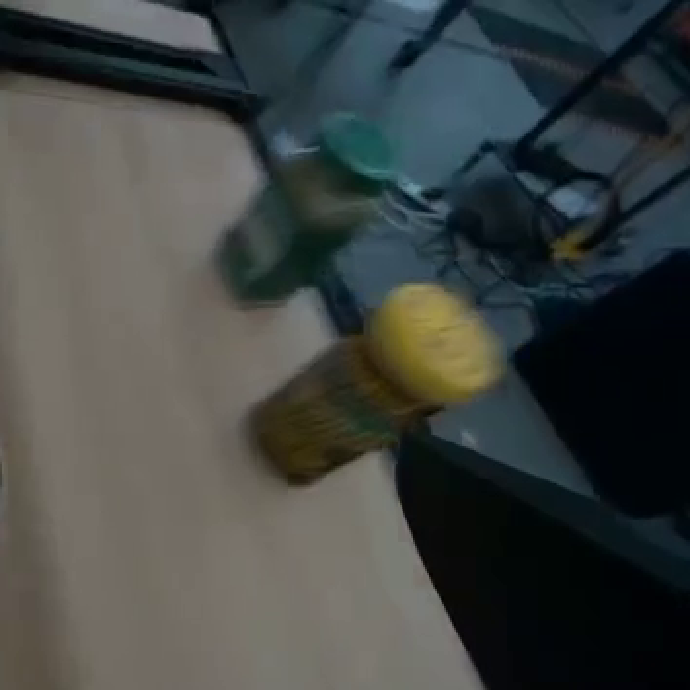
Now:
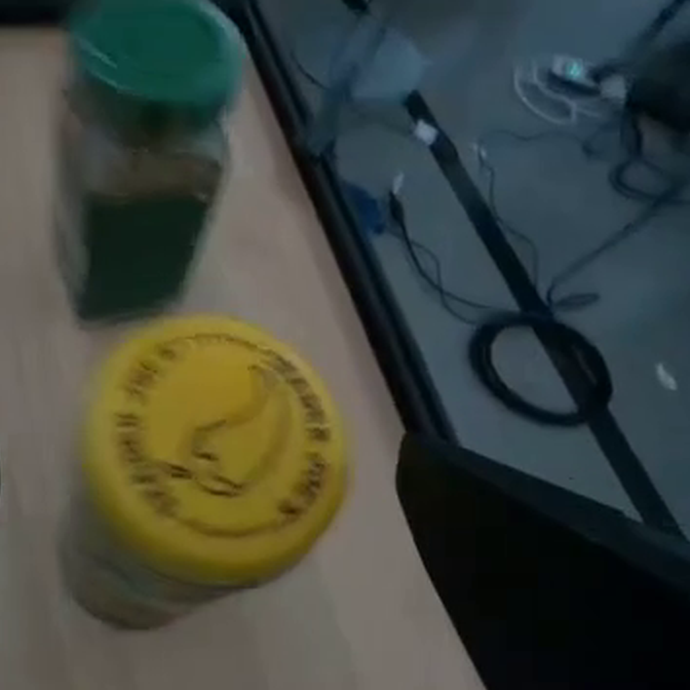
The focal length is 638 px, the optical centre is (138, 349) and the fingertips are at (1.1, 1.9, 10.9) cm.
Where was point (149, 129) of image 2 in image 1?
[348, 191]
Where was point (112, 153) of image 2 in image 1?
[326, 201]
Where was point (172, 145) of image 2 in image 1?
[356, 202]
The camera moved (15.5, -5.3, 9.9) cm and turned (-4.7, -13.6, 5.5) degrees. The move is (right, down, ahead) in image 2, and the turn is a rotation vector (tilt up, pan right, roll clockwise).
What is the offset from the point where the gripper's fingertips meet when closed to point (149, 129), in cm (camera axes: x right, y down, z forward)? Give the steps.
Same point in image 1: (348, 191)
Lens distortion: small
Corrected for the turn = (348, 191) rotated by (4.7, 13.6, -5.5) degrees = (520, 81)
Disparity in x = 520 - 149 = 371 px
Pixels from centre = 520 - 138 = 382 px
Depth = (focal length * move right - pixels from centre * move ahead) / disparity = (638 * 15.5 - 382 * 9.9) / 371 = (9889 - 3781.8) / 371 = 6107.2 / 371 = 16.5 cm
Right of the camera = (x - centre x) * depth / focal length = (149 - 138) * 16.5 / 638 = 0.3 cm
Down from the camera = (y - centre y) * depth / focal length = (129 - 349) * 16.5 / 638 = -5.7 cm
Offset = (right, down, depth) - fingertips = (0.3, -5.7, 16.5) - (1.1, 1.9, 10.9) = (-0.8, -7.6, 5.6) cm
Between the fingers? no
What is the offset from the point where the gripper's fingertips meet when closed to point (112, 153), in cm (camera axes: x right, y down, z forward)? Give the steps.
Same point in image 1: (326, 201)
Lens distortion: small
Corrected for the turn = (326, 201) rotated by (4.7, 13.6, -5.5) degrees = (493, 98)
Disparity in x = 493 - 112 = 381 px
Pixels from centre = 493 - 138 = 355 px
Depth = (focal length * move right - pixels from centre * move ahead) / disparity = (638 * 15.5 - 355 * 9.9) / 381 = (9889 - 3514.5) / 381 = 6374.5 / 381 = 16.7 cm
Right of the camera = (x - centre x) * depth / focal length = (112 - 138) * 16.7 / 638 = -0.7 cm
Down from the camera = (y - centre y) * depth / focal length = (153 - 349) * 16.7 / 638 = -5.1 cm
Offset = (right, down, depth) - fingertips = (-0.7, -5.1, 16.7) - (1.1, 1.9, 10.9) = (-1.8, -7.0, 5.8) cm
Between the fingers? no
